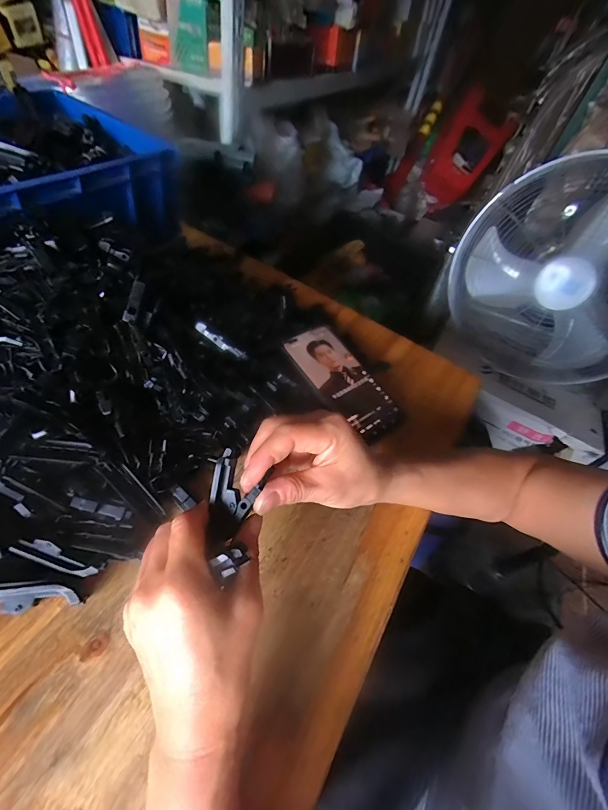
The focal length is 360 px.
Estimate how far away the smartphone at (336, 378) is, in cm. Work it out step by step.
Edge pixels: (298, 334), (385, 435)
Physical size parallel to the image plane: about 15.9 cm
Apparent size = sqrt((385 - 298)^2 + (435 - 334)^2) = 133 px
Depth = focal length * physical size / apparent size = 360 * 15.9 / 133 = 43.0 cm
